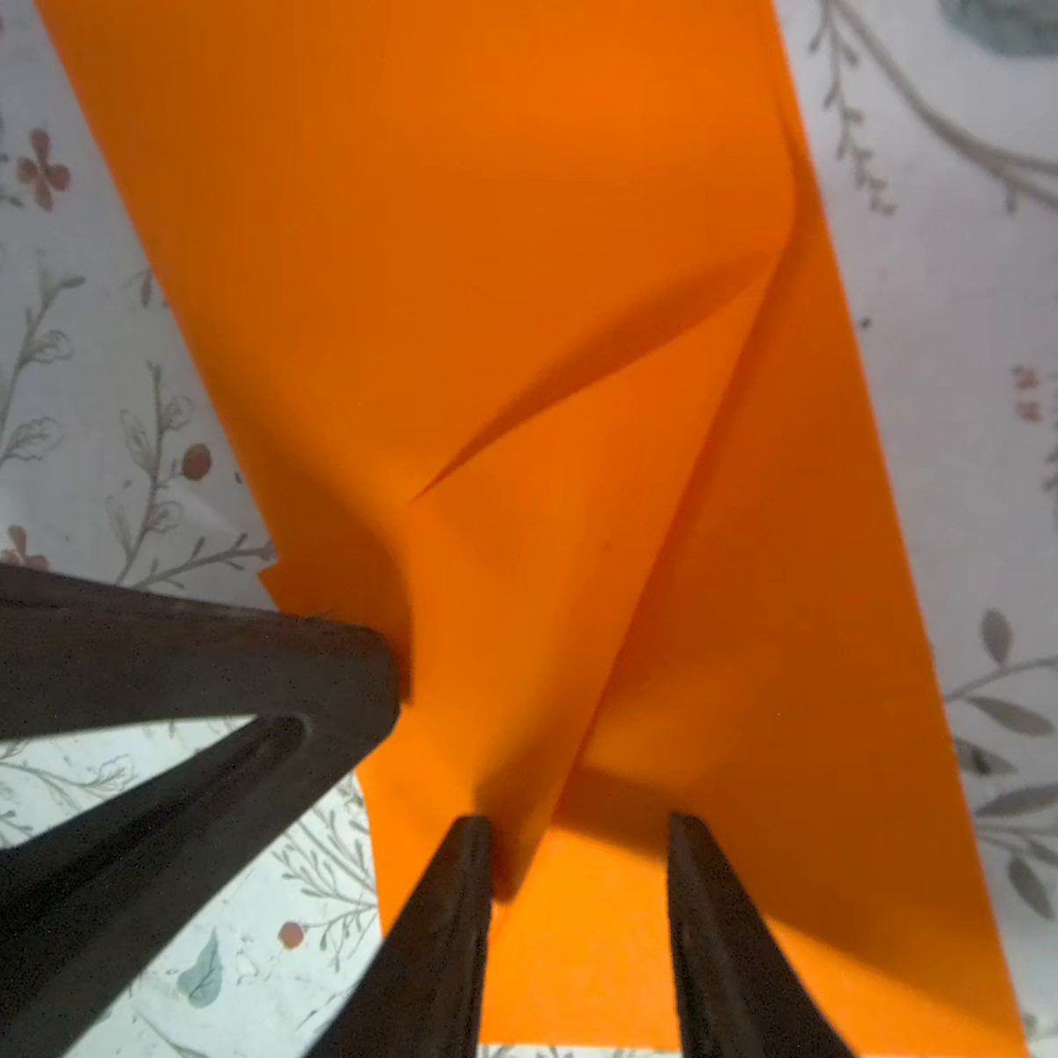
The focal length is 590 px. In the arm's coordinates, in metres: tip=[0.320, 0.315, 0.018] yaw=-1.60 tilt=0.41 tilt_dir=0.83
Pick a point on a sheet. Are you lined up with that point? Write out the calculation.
Sheet: pixel (471, 230)
Where the gripper would land: (585, 827)
Offset right in the picture ≈ -0.018 m
Offset up in the picture ≈ 0.089 m
Picture right, in the arm's axes = (cos(yaw), sin(yaw)) = (cos(-1.60), sin(-1.60)) = (-0.029, -1.000)
Picture up, in the arm's axes = (-sin(yaw), cos(yaw)) = (1.000, -0.029)
Move = offset right × picture right + offset up × picture up = -0.018 × (-0.029, -1.000) + 0.089 × (1.000, -0.029) = (0.090, 0.015) m
New position = tip + move = (0.320, 0.315) + (0.090, 0.015) = (0.410, 0.330) m
Length of the move = √(0.090² + 0.015²) = 0.091 m
Lined up (within 0.02 m)? 0.091 ≥ 0.02, so no
